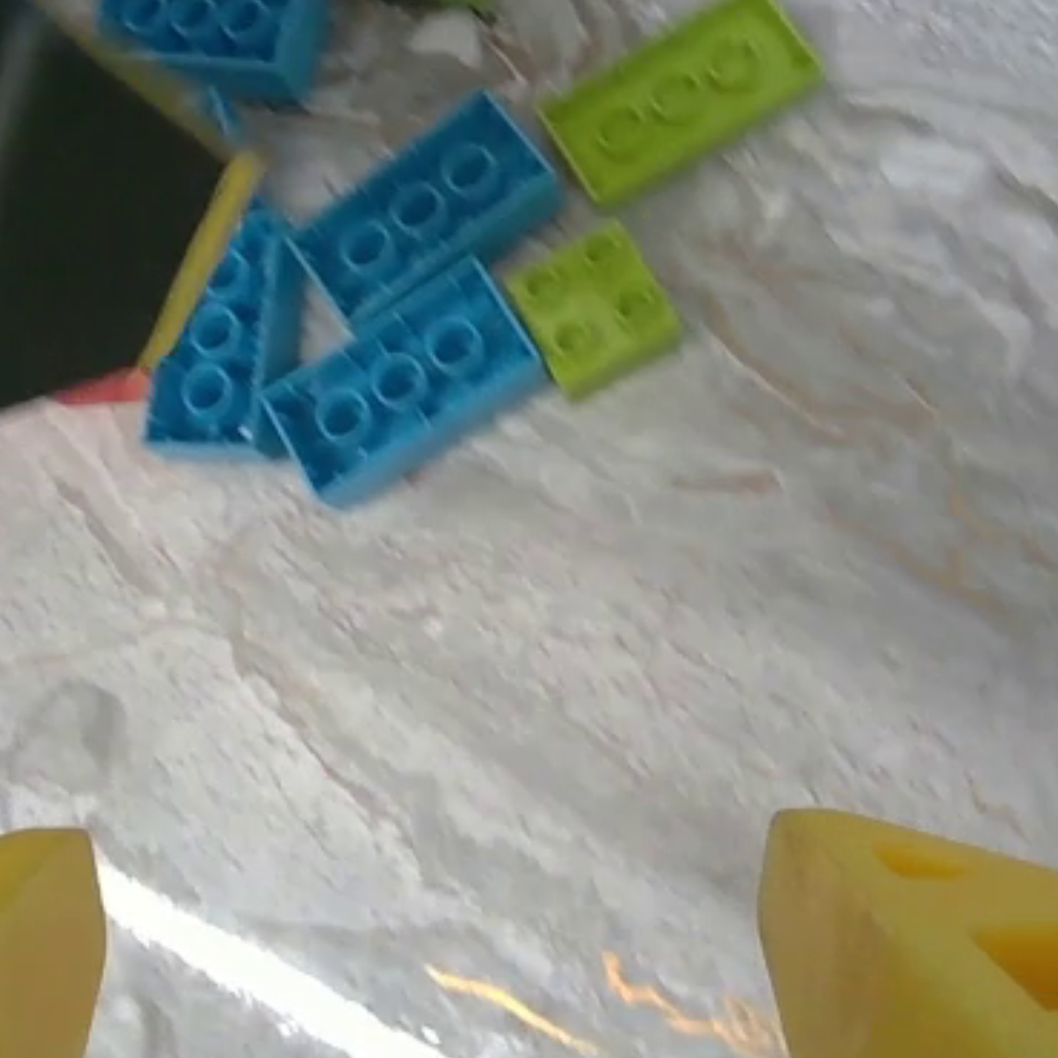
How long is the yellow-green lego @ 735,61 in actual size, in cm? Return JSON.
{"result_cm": 6.4}
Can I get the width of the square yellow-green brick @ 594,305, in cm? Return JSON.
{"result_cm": 3.1}
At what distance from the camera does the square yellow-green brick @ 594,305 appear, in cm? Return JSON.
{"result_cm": 26.7}
